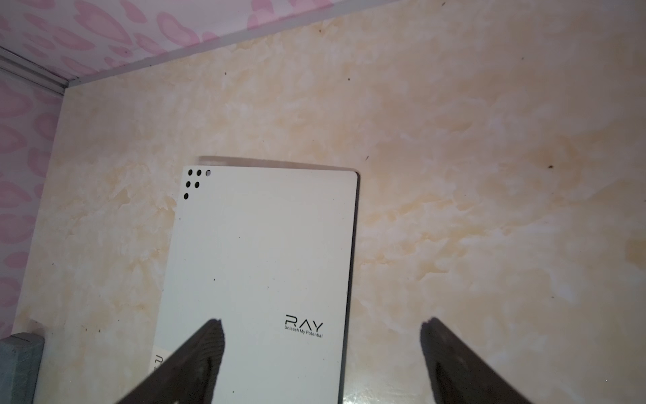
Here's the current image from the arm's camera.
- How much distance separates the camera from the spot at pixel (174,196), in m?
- ~0.333 m
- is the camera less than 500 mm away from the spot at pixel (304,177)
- yep
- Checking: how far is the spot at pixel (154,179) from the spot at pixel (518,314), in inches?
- ~18.5 in
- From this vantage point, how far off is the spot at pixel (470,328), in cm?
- ~19.1 cm
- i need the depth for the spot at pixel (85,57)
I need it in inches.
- ~17.7 in
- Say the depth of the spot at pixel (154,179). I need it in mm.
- ~354 mm
